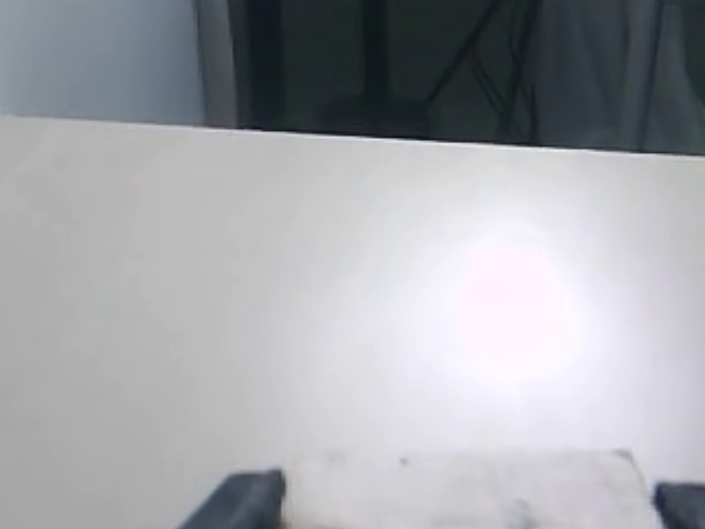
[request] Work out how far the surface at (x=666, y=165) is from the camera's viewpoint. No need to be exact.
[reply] 82 centimetres
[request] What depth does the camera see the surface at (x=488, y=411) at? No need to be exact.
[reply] 56 centimetres
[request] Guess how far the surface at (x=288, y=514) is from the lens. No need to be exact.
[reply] 11 centimetres
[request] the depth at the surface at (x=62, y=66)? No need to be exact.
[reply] 101 centimetres
